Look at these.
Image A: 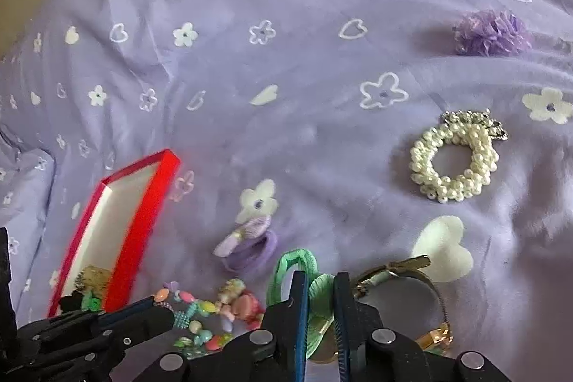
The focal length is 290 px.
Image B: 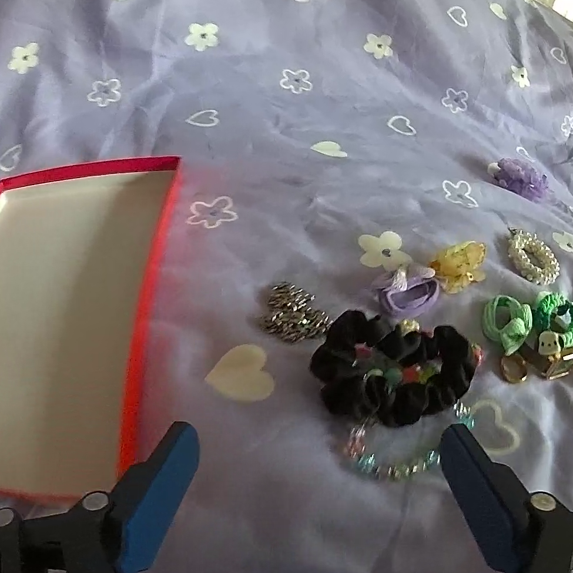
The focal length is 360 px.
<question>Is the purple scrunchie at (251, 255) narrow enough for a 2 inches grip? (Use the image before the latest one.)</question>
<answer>Yes</answer>
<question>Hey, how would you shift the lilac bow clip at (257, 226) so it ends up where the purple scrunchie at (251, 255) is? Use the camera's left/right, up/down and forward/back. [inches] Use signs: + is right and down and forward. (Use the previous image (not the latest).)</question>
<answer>[-0.1, +0.8, -0.1]</answer>
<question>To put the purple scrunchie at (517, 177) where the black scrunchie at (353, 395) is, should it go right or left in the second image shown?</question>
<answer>left</answer>
